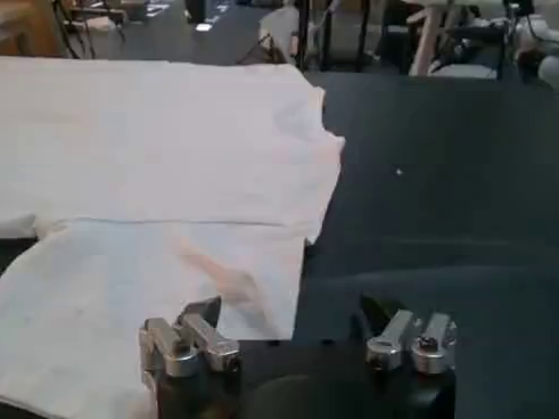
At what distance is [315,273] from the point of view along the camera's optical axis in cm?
25.7

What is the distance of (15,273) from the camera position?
0.232 metres

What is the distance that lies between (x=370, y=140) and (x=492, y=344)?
0.265 metres

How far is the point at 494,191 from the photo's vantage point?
0.349m

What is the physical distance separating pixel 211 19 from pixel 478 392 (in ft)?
18.330

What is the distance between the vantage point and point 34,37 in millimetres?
1088

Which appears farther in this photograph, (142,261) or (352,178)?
(352,178)

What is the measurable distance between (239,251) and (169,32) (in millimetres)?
4763

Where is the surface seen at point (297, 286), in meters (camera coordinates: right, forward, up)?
(0.012, 0.240, -0.050)

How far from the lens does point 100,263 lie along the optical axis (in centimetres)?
24.6

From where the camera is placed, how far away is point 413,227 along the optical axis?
303 millimetres

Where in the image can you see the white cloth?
[134, 147]

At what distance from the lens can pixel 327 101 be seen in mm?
513

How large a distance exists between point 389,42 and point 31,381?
425.6 centimetres

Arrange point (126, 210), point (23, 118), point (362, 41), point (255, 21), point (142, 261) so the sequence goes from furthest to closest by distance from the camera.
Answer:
point (255, 21) → point (362, 41) → point (23, 118) → point (126, 210) → point (142, 261)

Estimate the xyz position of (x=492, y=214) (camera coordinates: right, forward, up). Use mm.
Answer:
(184, 320, -4)

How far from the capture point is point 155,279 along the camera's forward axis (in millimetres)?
240

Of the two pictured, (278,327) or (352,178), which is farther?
(352,178)
